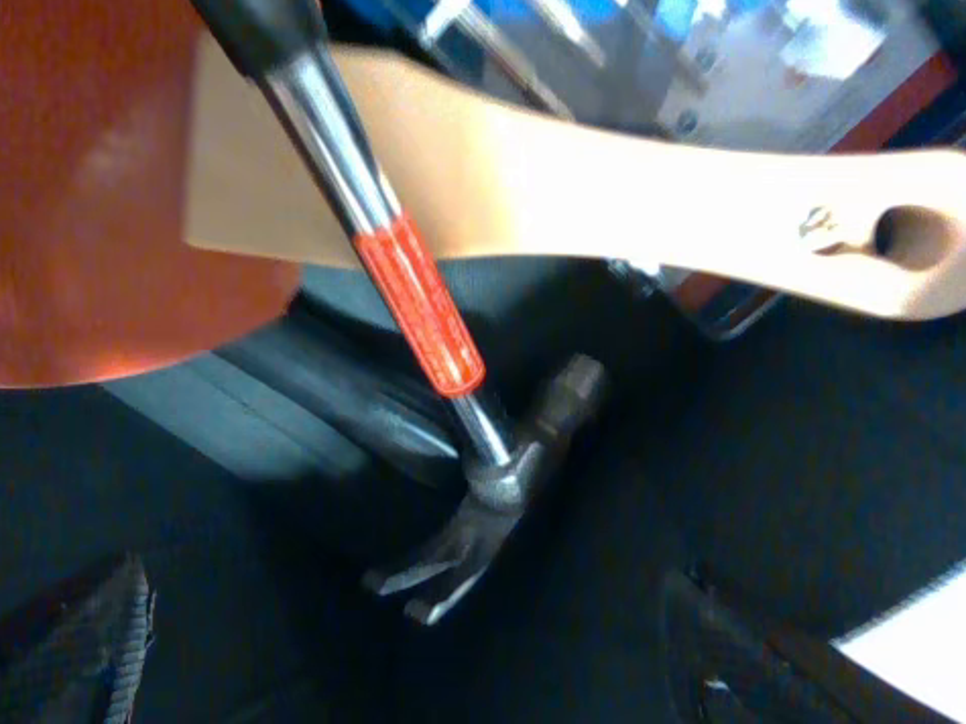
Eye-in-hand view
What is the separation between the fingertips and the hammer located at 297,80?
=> ~2.8 in
